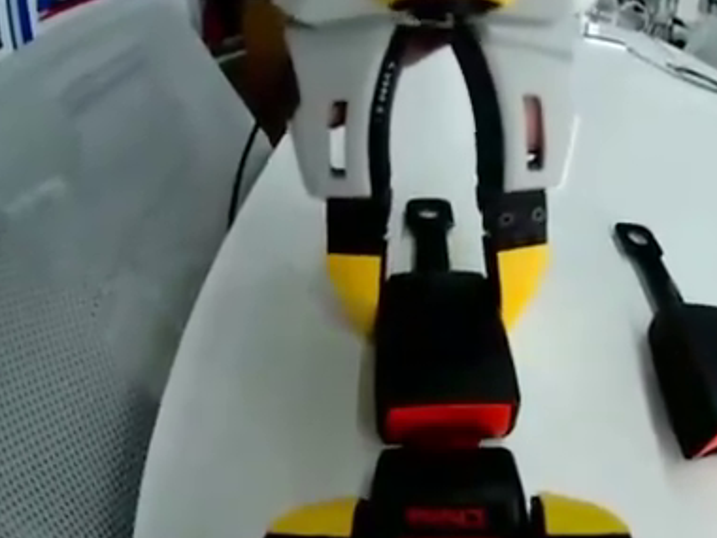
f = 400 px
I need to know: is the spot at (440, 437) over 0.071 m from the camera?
yes

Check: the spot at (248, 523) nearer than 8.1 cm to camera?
no

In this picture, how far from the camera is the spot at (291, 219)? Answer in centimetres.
roughly 25.3 cm

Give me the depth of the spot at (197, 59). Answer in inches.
roughly 11.5 in

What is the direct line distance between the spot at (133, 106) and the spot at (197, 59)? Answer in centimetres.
roughly 9.1 cm

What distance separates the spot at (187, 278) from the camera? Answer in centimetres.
roughly 24.7 cm

